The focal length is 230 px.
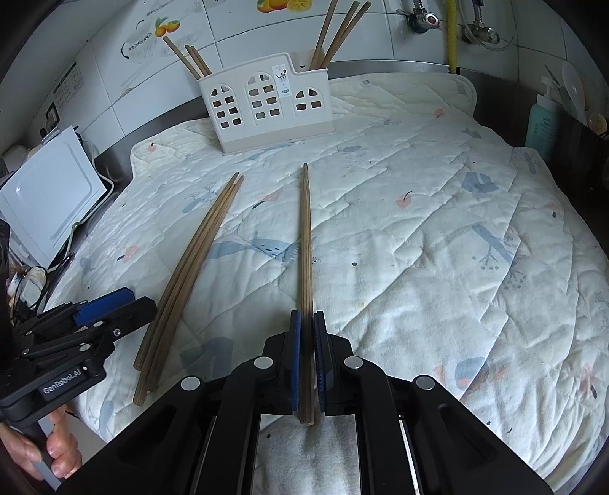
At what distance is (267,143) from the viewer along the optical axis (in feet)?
1.082

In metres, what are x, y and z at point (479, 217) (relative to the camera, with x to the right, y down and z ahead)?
(0.144, -0.034, 0.151)

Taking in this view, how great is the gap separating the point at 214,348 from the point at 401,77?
0.477m

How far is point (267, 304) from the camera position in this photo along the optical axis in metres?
0.143

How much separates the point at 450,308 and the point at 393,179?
0.466 ft

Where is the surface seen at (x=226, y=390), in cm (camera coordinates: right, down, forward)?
(-2.4, 4.1, 6.2)

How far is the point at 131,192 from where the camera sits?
0.376m

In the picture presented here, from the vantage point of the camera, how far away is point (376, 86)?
0.321 metres

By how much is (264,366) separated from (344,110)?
17.28 inches

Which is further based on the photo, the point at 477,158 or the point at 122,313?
the point at 477,158

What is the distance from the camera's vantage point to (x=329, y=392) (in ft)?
0.222

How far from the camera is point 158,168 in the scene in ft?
1.381

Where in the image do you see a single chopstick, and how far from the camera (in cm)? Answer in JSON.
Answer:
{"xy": [305, 236], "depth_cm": 16.9}

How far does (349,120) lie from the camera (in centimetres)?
35.8

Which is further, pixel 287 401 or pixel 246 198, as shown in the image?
pixel 246 198

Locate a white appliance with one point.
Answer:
[50,198]

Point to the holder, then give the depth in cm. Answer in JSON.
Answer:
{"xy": [266, 106], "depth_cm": 28.7}

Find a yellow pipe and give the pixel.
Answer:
(451,34)

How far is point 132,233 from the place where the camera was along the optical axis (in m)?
0.251

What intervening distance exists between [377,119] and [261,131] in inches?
7.91

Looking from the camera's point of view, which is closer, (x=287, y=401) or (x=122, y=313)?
(x=287, y=401)
